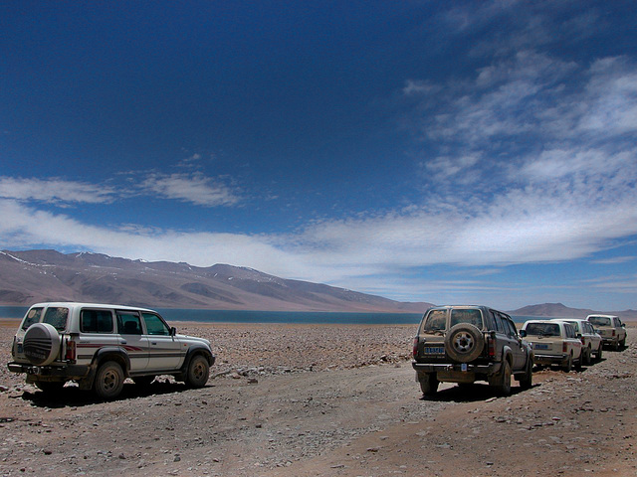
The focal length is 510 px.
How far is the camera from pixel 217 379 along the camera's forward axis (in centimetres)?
1597

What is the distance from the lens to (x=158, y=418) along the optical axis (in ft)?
31.7

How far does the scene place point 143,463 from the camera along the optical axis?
6844 millimetres

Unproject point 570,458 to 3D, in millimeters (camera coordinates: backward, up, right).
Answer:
(-6652, -2878, 3293)

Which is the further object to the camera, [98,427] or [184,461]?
[98,427]

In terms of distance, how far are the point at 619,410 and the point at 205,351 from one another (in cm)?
1006

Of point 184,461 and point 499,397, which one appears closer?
point 184,461

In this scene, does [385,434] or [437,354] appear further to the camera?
[437,354]

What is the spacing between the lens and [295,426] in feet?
29.5

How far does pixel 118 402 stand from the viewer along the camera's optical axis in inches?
443

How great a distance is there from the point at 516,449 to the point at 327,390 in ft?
22.5

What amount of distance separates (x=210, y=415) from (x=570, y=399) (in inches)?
301

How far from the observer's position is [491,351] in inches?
457

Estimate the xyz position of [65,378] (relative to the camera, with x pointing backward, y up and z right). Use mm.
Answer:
(-10820, -2969, -5378)

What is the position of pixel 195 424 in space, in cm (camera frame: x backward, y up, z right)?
(-918, -336, -221)

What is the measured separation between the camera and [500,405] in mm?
10477

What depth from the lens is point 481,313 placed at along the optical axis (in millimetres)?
12109

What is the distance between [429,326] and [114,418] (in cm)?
726

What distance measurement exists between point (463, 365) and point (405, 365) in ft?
31.9

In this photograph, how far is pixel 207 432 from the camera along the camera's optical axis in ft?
28.1

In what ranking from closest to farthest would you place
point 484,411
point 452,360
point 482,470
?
1. point 482,470
2. point 484,411
3. point 452,360

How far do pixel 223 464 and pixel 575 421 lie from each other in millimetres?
6089

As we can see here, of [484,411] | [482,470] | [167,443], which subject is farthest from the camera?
[484,411]
